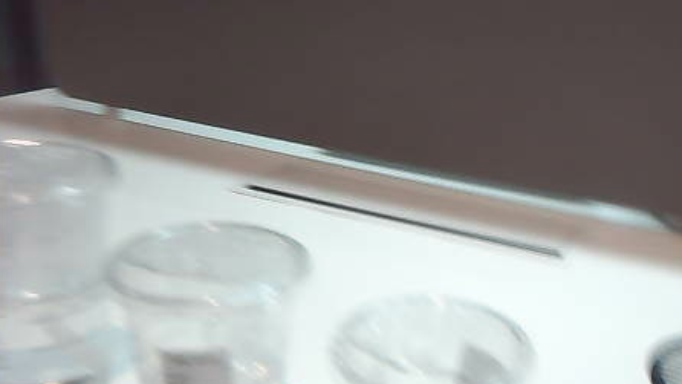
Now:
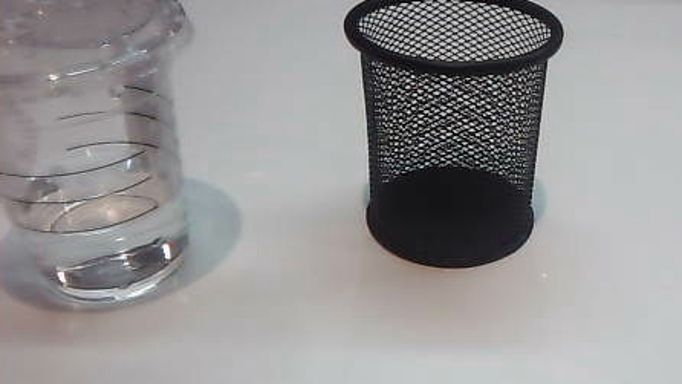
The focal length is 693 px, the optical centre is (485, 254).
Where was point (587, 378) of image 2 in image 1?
out of view
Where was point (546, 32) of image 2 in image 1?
out of view
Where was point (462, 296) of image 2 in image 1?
out of view
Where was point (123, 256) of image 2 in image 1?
out of view
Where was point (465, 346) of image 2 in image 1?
out of view
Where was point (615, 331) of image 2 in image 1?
out of view
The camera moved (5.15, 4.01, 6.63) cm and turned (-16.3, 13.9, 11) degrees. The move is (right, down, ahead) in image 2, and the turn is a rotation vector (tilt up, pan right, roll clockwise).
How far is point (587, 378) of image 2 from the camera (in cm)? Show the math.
In image 1: out of view, so can't triangulate
Depth by eye ≈ 26.9 cm
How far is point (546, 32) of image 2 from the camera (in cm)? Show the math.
In image 1: out of view, so can't triangulate
Depth by eye ≈ 29.2 cm
